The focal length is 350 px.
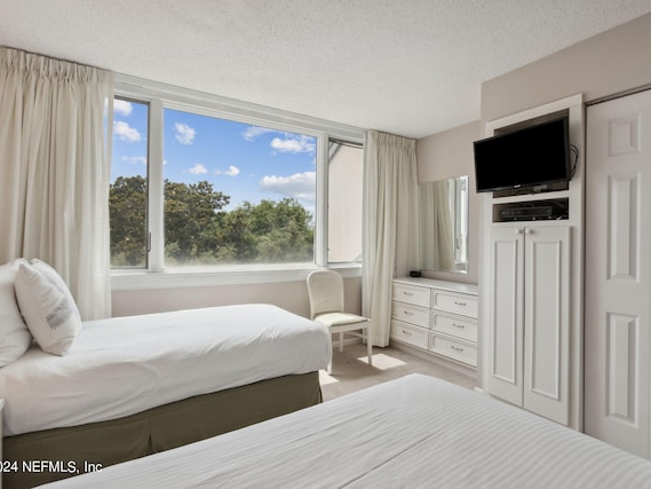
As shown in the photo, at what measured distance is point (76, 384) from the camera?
5.32 ft

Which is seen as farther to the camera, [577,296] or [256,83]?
[256,83]

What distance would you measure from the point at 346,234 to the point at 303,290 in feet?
3.10

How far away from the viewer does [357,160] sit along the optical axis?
4.49 metres

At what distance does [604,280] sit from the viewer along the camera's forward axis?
2103 mm

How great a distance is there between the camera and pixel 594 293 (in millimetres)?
2149

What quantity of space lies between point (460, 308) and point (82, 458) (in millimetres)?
2979

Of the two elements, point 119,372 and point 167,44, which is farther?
point 167,44

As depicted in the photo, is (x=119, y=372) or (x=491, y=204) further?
(x=491, y=204)

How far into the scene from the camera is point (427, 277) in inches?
171

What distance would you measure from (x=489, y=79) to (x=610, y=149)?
3.63 ft

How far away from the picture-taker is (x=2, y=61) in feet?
8.14

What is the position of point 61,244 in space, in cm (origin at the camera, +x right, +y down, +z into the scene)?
(-190, 0, 261)

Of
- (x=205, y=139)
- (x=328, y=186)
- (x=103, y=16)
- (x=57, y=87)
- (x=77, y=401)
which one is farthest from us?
(x=328, y=186)

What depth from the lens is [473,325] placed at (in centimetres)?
322

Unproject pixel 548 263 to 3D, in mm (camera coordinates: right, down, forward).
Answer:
(1554, 135, 2346)

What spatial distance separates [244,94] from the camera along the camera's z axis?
3234mm

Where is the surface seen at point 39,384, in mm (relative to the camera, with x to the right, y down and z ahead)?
(-1228, 602, 1563)

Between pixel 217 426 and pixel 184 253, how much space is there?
182 cm

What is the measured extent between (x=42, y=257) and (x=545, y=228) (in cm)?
357

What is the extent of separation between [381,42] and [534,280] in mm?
1956

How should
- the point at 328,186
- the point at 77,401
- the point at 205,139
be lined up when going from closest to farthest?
the point at 77,401 → the point at 205,139 → the point at 328,186

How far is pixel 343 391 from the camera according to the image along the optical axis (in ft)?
9.66
